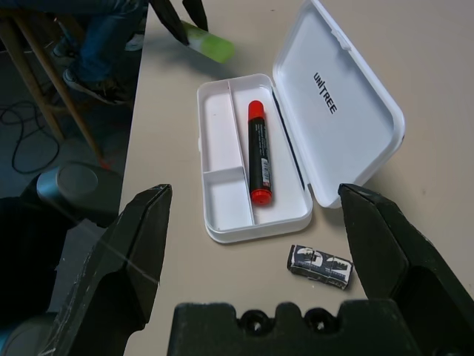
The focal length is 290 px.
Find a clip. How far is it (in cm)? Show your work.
Location: (318, 265)
Endpoints: (288, 256), (350, 276)
Size in pixels = √((350 - 288)² + (276 - 256)²) = 65 px
Real size ≈ 3.9 cm
Depth = focal length × real size / size in pixels = 290 × 3.9 / 65 = 17.4 cm
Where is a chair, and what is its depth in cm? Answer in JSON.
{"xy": [49, 68], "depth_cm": 105.2}
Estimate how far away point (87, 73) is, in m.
1.07
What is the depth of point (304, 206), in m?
0.23
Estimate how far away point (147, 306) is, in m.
0.09
